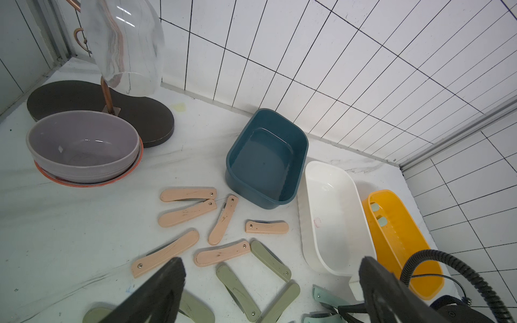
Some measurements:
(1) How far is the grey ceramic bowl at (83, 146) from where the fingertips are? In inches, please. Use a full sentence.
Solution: The gap between the jaw tips and the grey ceramic bowl at (83, 146) is about 13.9 inches.
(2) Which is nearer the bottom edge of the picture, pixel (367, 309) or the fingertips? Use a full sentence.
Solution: Pixel (367, 309) is closer to the bottom edge than the fingertips.
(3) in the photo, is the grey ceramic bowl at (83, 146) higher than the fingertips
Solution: Yes.
